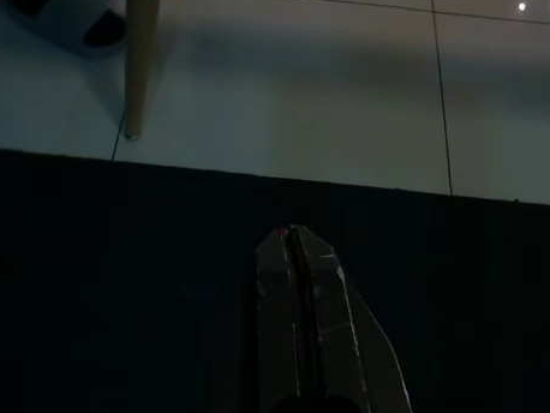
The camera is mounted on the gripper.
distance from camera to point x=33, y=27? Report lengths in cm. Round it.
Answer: 81 cm.
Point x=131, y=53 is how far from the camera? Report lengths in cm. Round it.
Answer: 63 cm.
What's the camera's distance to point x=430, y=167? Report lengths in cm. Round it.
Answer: 77 cm.
